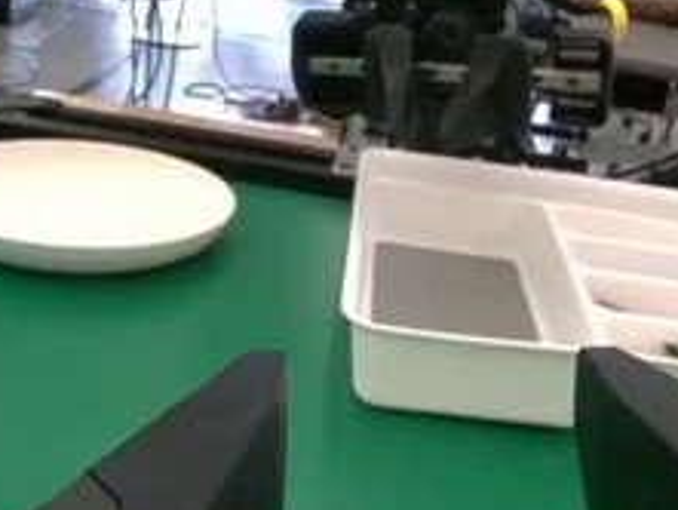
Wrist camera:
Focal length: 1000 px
If I'm looking through this camera, how far away is the surface at (495,93) (cm)? Leave out the unit.
55.9
From the camera's point of view, is the surface at (188,413) more than 20 centimeters away? Yes or no?
No.
Could you work out the distance between the surface at (553,38) and the surface at (4,462) (cm)? Leave out the unit.
36.2
I need to know if the surface at (194,373) is closer than 20 centimeters to the camera. Yes or no?
No.
Between the surface at (667,317) and the surface at (317,216), which is at greater depth?
surface at (317,216)
